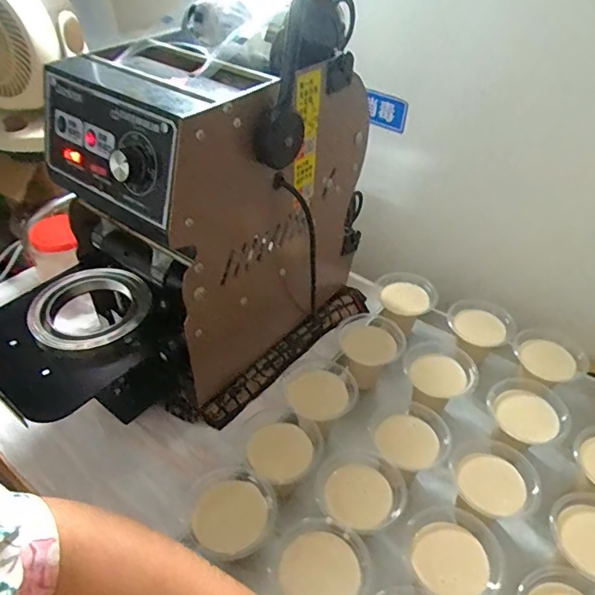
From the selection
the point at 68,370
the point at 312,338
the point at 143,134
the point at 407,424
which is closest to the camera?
the point at 143,134

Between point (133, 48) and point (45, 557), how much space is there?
49.9 centimetres

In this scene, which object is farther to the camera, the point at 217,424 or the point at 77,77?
the point at 217,424

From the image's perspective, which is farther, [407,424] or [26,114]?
[26,114]

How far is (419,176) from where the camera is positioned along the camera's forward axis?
876 mm

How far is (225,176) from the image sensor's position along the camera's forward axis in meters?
0.50

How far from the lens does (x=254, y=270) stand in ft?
1.96

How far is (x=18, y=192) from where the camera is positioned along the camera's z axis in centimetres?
88.7

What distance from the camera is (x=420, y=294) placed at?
751 millimetres

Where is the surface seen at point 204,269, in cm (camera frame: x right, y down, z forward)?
(-9.8, -3.0, 52.3)

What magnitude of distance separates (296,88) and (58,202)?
500 millimetres

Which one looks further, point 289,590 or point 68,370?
point 68,370

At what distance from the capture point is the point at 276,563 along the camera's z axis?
1.509 ft

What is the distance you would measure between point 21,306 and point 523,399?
0.59m

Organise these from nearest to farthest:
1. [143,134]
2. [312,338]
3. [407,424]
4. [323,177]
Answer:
1. [143,134]
2. [407,424]
3. [323,177]
4. [312,338]

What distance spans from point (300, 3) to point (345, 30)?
0.18 meters

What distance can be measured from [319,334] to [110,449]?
0.35m

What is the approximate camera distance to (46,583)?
26.3cm

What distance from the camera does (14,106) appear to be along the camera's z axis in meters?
0.78

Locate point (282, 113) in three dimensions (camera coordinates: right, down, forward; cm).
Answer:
(-1.4, -18.3, 49.8)

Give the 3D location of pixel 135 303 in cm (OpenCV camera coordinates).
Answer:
(-17.8, 0.7, 54.4)

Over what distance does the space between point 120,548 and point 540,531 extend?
0.50 meters

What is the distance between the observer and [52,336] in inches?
20.25
